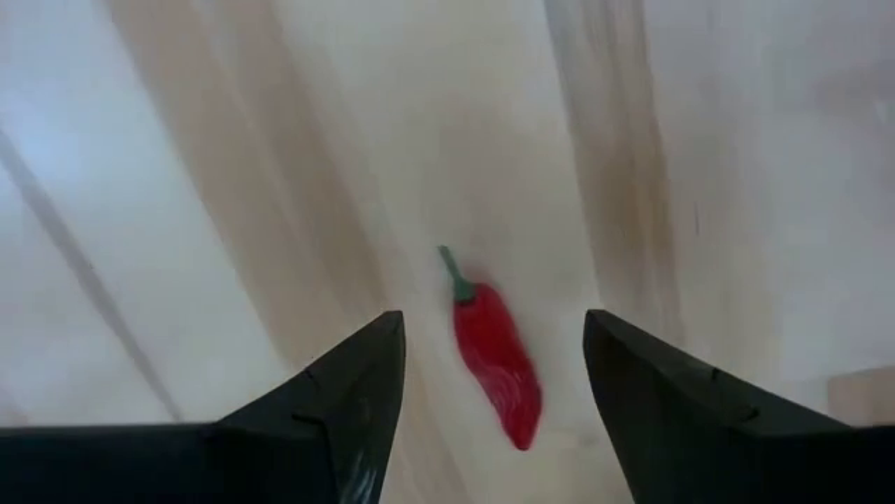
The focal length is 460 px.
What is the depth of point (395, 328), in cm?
9.6
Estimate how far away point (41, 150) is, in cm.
10.8
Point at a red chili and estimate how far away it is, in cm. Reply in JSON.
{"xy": [492, 350], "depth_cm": 11.5}
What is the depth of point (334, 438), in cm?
6.2
